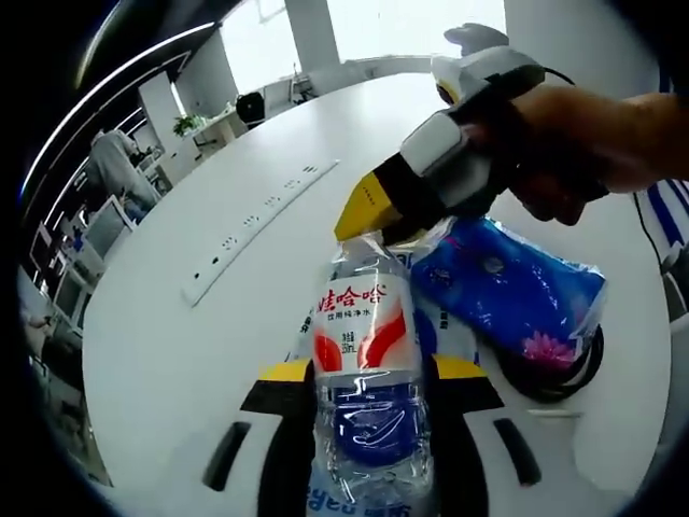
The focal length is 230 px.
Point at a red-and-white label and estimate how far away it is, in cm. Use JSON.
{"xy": [364, 312], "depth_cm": 9.8}
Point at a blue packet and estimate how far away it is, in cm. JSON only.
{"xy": [536, 302], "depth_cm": 11.4}
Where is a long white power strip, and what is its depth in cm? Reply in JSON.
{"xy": [205, 275], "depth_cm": 23.0}
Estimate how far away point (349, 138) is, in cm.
39.2
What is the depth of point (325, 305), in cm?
10.6
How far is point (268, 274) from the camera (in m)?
0.213
